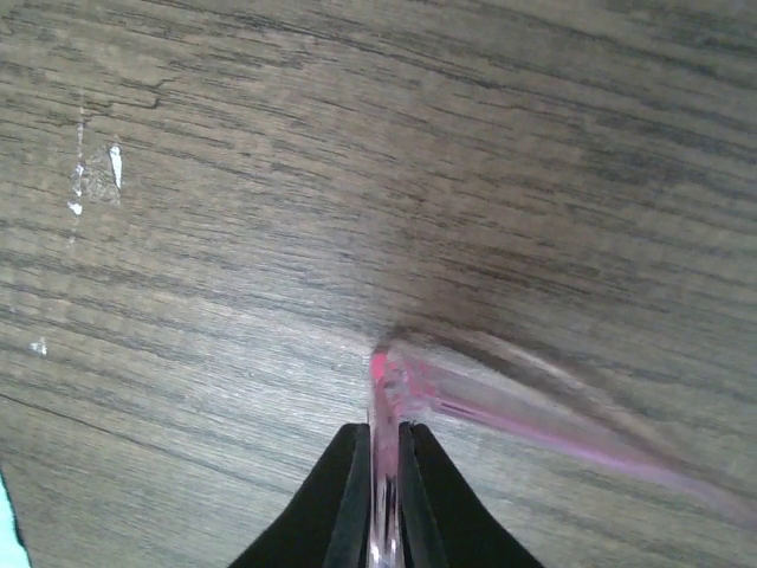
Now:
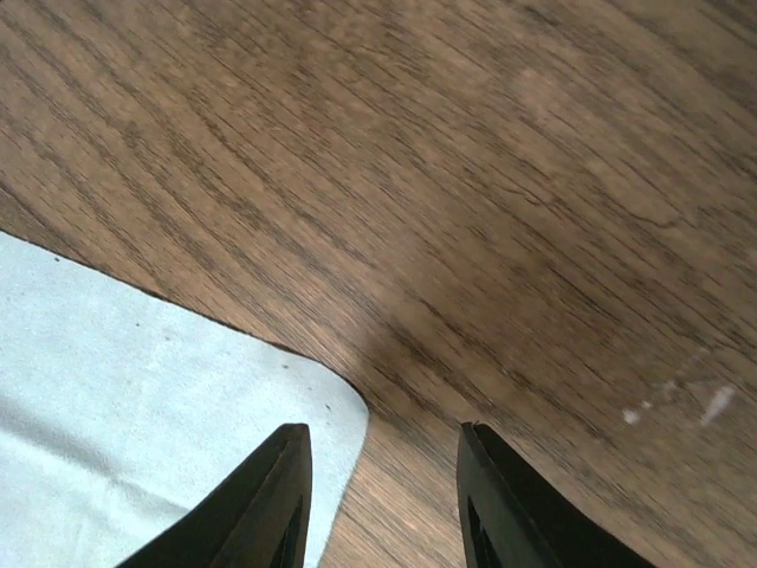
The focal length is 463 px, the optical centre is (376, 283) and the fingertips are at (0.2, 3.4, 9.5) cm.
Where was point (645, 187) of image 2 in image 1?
out of view
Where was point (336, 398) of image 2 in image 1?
out of view
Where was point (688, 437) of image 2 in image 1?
[118, 201]
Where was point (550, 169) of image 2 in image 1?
out of view
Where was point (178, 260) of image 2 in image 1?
out of view
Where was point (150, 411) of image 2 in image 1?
out of view
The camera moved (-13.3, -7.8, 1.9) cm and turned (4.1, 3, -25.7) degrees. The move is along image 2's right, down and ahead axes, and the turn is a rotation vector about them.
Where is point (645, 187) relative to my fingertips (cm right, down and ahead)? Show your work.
In image 1: out of view, so can't triangulate
Depth by eye ≈ 10.0 cm
Right of the camera = (x - centre x) × depth / focal length = (645 - 376) × 10.0 / 463 = 5.8 cm
Down from the camera = (y - centre y) × depth / focal length = (187 - 283) × 10.0 / 463 = -2.1 cm
Offset = (right, down, depth) - fingertips = (5.8, -2.1, 10.0) - (0.2, 3.4, 9.5) = (5.6, -5.5, 0.5) cm
Would closing now pinch that exact spot? no
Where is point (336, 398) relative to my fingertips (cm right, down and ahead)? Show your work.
In image 1: out of view, so can't triangulate
Depth by eye ≈ 11.7 cm
Right of the camera = (x - centre x) × depth / focal length = (336 - 376) × 11.7 / 463 = -1.0 cm
Down from the camera = (y - centre y) × depth / focal length = (398 - 283) × 11.7 / 463 = 2.9 cm
Offset = (right, down, depth) - fingertips = (-1.0, 2.9, 11.7) - (0.2, 3.4, 9.5) = (-1.2, -0.5, 2.2) cm
Would closing now pinch that exact spot? no
